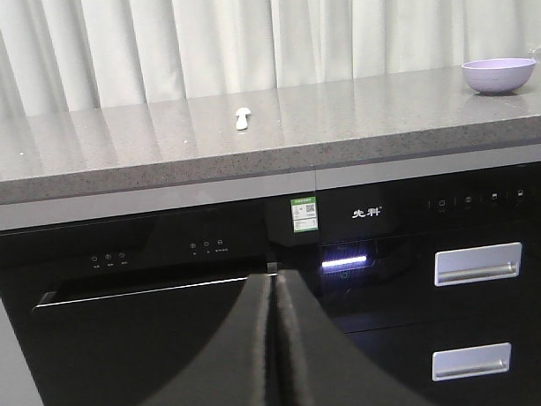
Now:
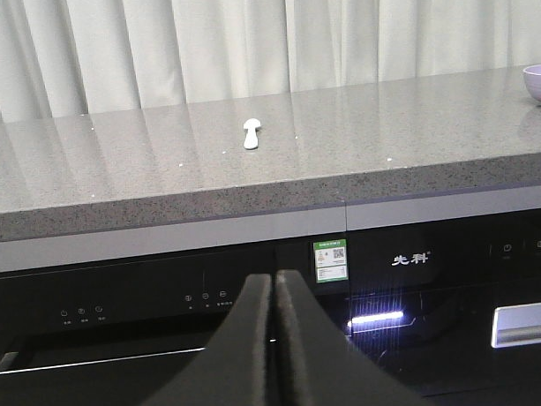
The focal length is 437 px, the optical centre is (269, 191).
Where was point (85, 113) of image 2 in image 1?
[97, 107]
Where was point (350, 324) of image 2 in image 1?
[322, 266]
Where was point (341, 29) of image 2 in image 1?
[320, 33]
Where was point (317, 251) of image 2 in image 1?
[293, 206]
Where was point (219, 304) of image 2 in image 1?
[217, 250]
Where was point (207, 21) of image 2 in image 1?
[204, 27]
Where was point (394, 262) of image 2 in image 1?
[353, 215]
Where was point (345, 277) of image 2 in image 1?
[316, 228]
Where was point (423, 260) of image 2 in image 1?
[376, 213]
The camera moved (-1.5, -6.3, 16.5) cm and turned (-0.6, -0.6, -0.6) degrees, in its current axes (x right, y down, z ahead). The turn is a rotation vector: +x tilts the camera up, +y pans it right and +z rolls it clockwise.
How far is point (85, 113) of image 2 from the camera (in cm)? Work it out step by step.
Match in image 1: (97, 107)
Lens distortion: small
Without the rotation = (97, 107) rotated by (0.6, 0.6, 0.6) degrees = (103, 101)
Parallax in x = 103 - 85 = 18 px
Pixels from centre = 103 - 269 = -166 px
Depth = (focal length · move right - pixels from centre · move ahead) / parallax = (437 · (-1.5) - (-166) · 16.5) / 18 = (-655.5 - (-2739)) / 18 = 2083.5 / 18 = 115.8 cm
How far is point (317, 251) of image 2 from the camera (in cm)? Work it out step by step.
Match in image 1: (293, 206)
Lens distortion: small
Without the rotation = (293, 206) rotated by (0.6, 0.6, 0.6) degrees = (297, 202)
Parallax in y = 202 - 251 = -49 px
Pixels from centre = 202 - 191 = 11 px
Depth = (focal length · move down - pixels from centre · move ahead) / parallax = (437 · (-6.3) - 11 · 16.5) / (-49) = (-2753.1 - 181.5) / (-49) = -2934.6 / (-49) = 59.9 cm
